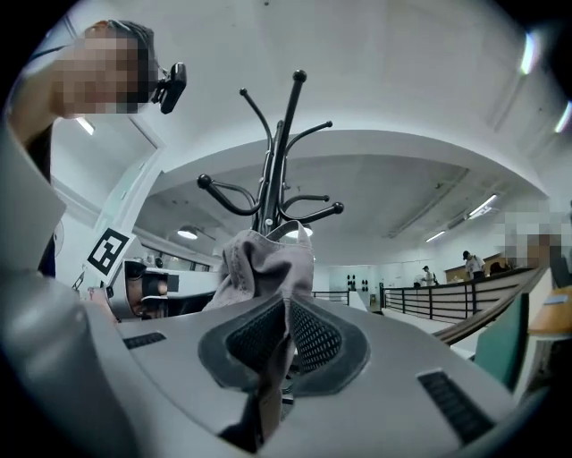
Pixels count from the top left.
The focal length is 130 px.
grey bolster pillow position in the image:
grey bolster pillow not found
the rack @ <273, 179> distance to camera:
234 mm
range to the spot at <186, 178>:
1102 mm
